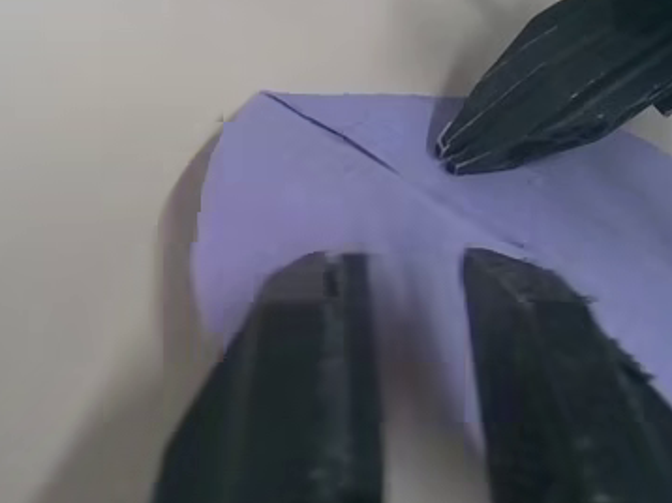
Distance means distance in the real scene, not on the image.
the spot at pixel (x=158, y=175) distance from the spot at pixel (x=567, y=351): 86 millimetres.
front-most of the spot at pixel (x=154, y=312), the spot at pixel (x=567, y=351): The spot at pixel (x=567, y=351).
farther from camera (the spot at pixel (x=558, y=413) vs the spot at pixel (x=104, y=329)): The spot at pixel (x=104, y=329).
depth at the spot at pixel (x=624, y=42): 172 millimetres.
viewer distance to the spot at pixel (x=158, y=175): 133 millimetres.
